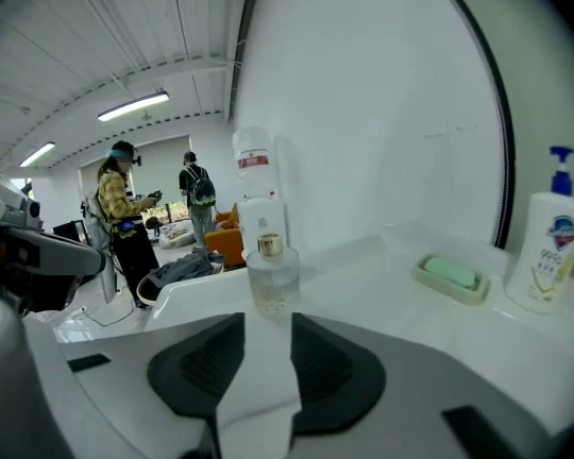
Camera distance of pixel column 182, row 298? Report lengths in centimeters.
20.1 cm
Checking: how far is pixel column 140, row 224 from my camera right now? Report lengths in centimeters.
95.2 cm
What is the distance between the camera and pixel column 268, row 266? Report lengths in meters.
0.182 m
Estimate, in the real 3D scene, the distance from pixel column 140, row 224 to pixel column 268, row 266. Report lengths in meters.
1.349 m
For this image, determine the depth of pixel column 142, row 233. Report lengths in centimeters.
97.2 cm
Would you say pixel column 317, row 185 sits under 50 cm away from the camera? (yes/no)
no
